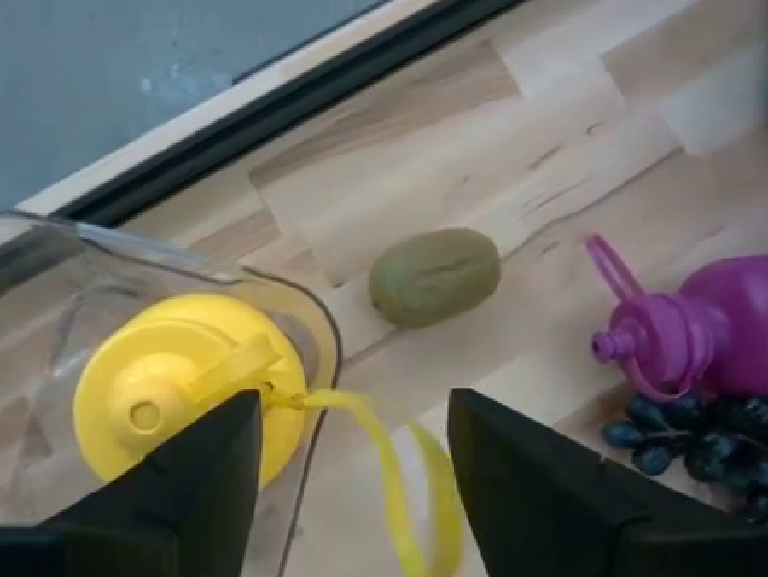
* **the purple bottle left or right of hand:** right
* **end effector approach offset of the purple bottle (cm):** 15.0
